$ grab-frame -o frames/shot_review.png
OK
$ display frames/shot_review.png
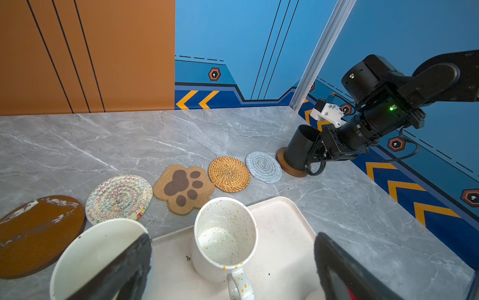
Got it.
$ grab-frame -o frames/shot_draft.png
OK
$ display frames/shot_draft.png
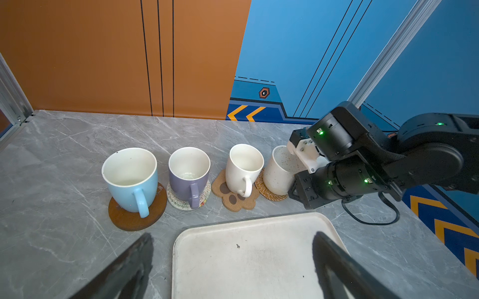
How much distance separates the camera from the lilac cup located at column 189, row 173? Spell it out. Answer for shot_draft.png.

Forty-three centimetres

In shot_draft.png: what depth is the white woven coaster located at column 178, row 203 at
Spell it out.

Thirty-eight centimetres

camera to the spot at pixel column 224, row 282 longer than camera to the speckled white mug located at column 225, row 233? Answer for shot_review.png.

No

